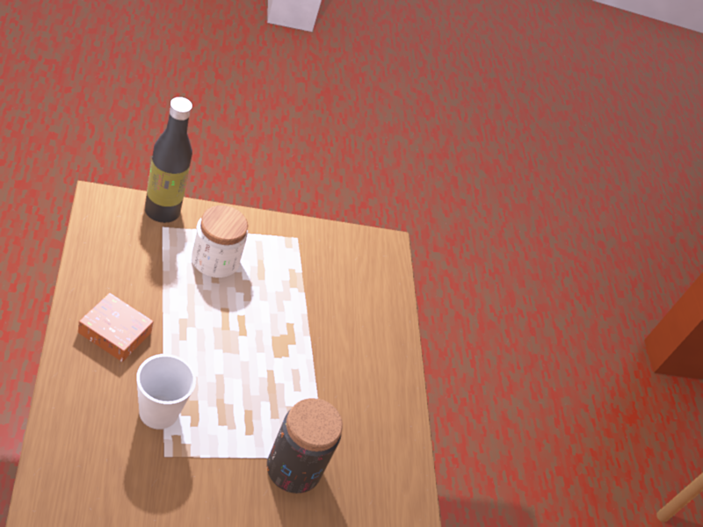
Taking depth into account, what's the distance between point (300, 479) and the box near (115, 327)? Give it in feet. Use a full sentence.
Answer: The distance separating point (300, 479) and the box near (115, 327) is roughly 1.1 feet.
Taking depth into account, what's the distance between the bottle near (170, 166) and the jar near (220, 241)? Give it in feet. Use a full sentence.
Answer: The distance separating the bottle near (170, 166) and the jar near (220, 241) is roughly 0.5 feet.
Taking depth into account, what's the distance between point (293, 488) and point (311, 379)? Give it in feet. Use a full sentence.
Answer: The distance separating point (293, 488) and point (311, 379) is roughly 0.6 feet.
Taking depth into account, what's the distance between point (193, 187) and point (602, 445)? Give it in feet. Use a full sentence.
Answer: The distance separating point (193, 187) and point (602, 445) is roughly 4.1 feet.
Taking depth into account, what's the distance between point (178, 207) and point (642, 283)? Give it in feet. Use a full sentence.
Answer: The distance separating point (178, 207) and point (642, 283) is roughly 5.4 feet.
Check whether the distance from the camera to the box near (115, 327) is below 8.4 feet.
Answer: Yes
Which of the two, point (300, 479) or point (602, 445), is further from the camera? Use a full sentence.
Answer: Measured from the camera, the farther of point (300, 479) and point (602, 445) is point (602, 445).
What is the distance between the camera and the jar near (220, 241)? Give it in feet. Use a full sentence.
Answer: The jar near (220, 241) has a depth from the camera of 4.7 feet.
